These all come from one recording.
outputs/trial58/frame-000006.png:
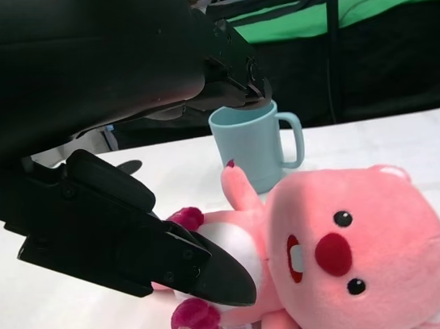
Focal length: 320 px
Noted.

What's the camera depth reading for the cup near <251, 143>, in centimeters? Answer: 34.7 cm.
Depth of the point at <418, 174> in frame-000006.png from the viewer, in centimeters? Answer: 35.6 cm.
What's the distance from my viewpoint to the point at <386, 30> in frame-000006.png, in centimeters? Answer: 75.4 cm.
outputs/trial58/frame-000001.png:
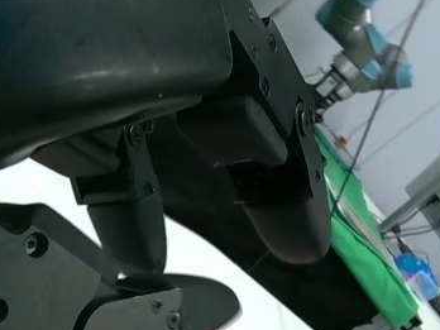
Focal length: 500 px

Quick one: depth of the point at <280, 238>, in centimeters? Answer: 15.2 cm.
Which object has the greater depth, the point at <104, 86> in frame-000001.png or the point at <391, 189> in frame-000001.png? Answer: The point at <391, 189> in frame-000001.png.
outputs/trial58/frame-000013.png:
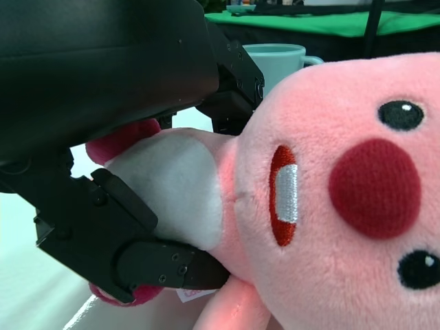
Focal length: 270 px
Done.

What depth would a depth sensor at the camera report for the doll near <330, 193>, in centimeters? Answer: 6.1 cm.
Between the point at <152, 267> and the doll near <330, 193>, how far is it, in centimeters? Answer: 5.8 cm.
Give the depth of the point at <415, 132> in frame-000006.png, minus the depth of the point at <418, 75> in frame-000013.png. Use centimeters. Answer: 37.1 cm.
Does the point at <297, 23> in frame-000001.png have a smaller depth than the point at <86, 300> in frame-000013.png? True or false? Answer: False.
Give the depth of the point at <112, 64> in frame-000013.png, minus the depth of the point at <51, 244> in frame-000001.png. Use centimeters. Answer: -3.3 cm.
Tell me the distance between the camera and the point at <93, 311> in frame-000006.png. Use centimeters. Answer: 29.3 cm.
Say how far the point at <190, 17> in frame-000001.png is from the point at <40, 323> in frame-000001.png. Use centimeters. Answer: 5.9 cm.
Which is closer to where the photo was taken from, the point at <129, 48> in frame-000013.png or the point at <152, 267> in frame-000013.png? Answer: The point at <129, 48> in frame-000013.png.
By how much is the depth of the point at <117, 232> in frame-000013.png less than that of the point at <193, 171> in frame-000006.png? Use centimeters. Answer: 39.9 cm.
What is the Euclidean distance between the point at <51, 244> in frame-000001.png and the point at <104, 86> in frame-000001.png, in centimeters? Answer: 3.8 cm.
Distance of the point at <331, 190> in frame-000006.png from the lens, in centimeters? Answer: 19.4 cm.
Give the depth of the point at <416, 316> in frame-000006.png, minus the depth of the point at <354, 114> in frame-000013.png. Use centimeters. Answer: 11.2 cm.
